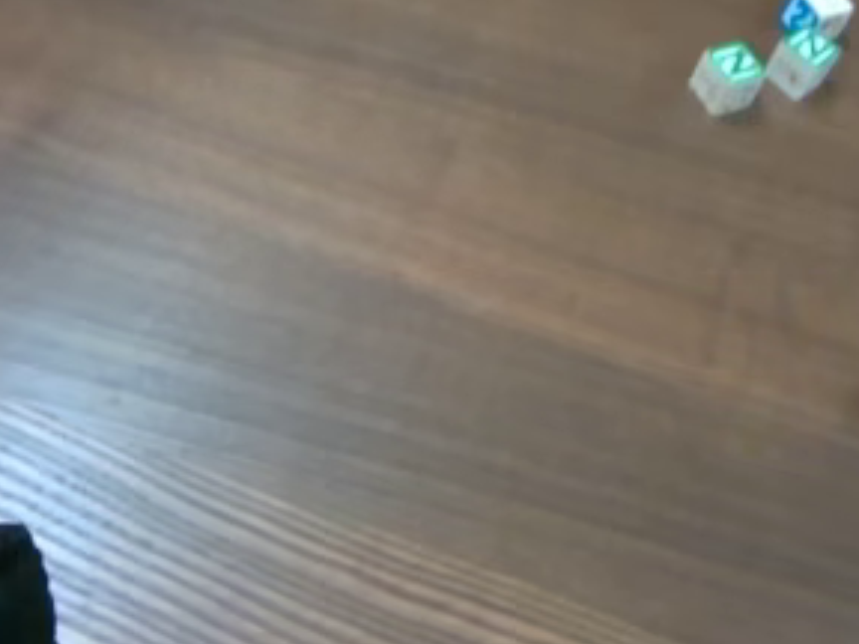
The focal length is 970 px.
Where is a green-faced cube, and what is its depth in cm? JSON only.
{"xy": [726, 81], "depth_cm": 57.1}
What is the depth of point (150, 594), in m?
0.382
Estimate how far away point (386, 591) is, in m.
0.399
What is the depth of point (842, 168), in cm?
58.4
